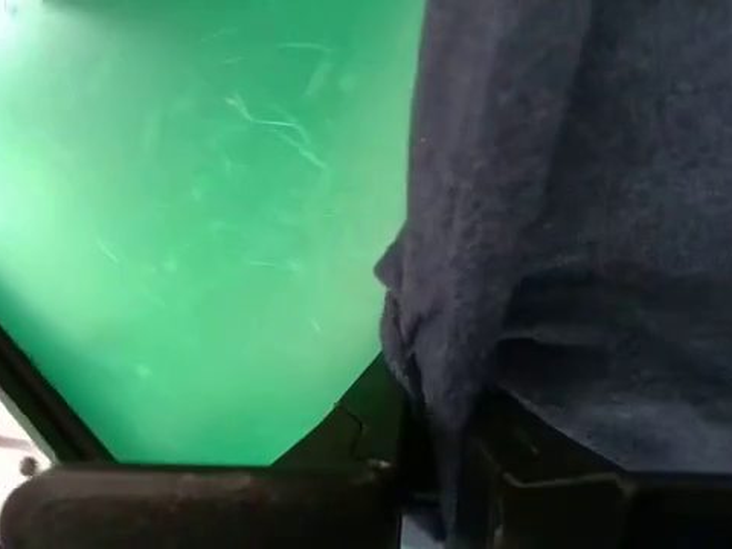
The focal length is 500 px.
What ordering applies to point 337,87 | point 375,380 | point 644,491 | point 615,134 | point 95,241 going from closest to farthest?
1. point 644,491
2. point 375,380
3. point 615,134
4. point 337,87
5. point 95,241

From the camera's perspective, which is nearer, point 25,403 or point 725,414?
point 725,414

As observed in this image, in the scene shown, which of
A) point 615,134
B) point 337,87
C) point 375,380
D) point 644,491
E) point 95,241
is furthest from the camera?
point 95,241

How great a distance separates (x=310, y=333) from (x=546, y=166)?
0.089m

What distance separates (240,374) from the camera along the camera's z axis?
17.6 cm

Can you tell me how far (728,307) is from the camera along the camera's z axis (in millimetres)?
107

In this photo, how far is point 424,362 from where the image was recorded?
91mm

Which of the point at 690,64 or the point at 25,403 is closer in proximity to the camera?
the point at 690,64

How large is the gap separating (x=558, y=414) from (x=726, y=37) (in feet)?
0.288

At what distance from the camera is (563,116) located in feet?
0.360

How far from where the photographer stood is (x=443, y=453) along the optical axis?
79 millimetres

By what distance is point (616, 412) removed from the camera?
0.383 feet

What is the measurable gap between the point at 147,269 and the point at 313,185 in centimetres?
7.9

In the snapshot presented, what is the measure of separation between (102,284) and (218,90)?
94 mm

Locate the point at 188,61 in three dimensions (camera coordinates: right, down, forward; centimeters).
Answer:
(-6.1, -7.2, 16.6)

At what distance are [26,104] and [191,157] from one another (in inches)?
3.62

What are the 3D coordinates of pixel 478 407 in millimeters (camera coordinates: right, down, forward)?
(17, 20, 73)

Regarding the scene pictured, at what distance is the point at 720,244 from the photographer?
10.5 centimetres

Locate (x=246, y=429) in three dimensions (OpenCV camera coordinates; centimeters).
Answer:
(-4.4, 5.6, 17.8)

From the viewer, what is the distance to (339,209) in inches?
5.97

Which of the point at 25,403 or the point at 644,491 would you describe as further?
the point at 25,403

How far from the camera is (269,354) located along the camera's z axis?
169mm

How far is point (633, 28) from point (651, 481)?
104mm
